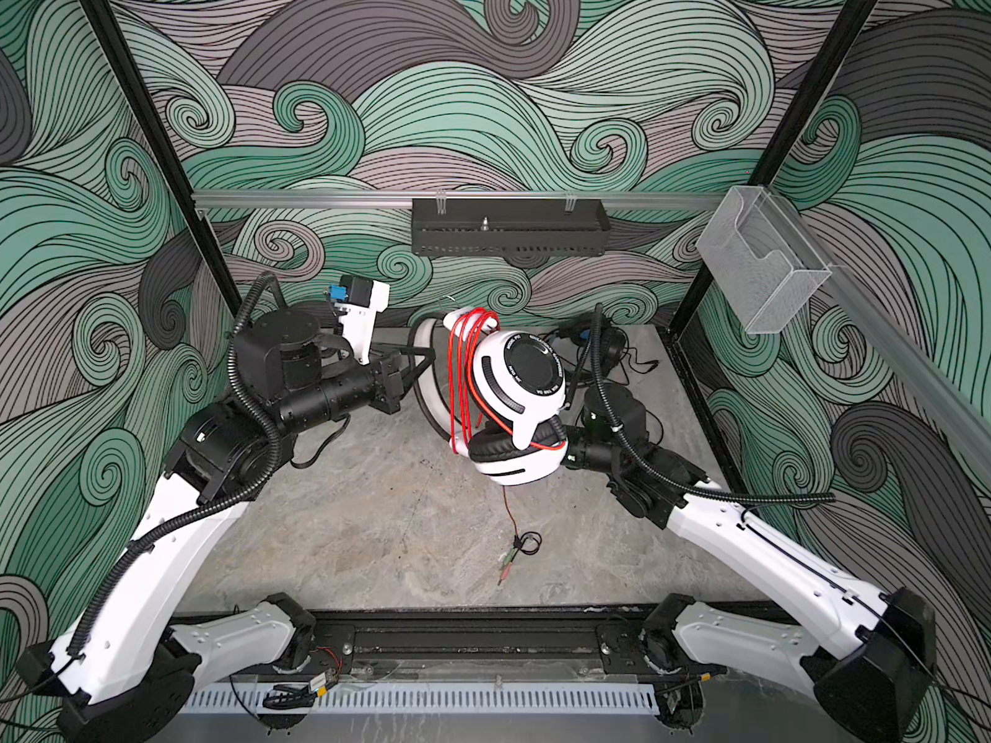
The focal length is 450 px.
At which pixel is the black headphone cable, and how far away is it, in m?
(655, 363), 1.176 m
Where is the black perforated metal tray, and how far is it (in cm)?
(535, 228), 98.9 cm
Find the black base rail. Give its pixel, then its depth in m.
(617, 639), 0.751 m
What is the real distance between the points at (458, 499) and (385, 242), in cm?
62.6
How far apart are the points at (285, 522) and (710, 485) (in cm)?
74.8
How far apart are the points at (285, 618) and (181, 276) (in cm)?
74.1
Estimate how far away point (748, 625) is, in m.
0.553
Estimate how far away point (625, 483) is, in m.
0.545
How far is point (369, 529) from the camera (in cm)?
88.7
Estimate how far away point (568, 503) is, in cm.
92.3
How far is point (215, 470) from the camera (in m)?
0.374
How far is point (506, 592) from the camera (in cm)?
81.2
